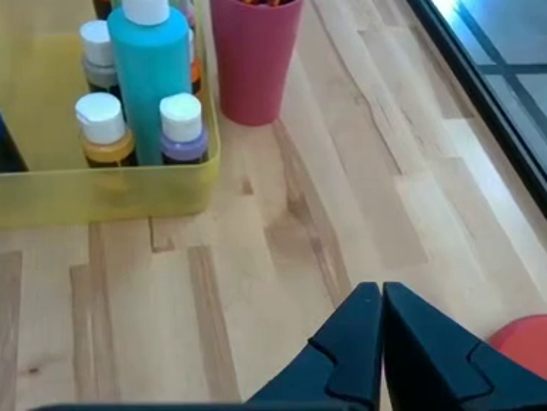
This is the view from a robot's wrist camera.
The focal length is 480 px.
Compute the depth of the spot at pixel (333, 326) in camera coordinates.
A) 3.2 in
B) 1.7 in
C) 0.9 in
A

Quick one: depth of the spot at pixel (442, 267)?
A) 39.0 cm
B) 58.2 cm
A

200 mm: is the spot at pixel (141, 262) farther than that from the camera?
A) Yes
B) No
A

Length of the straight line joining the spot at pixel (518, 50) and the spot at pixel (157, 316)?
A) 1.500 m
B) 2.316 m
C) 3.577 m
B

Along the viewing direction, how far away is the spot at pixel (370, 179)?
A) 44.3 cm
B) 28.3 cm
A

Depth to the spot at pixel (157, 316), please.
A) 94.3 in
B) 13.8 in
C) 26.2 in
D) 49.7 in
B

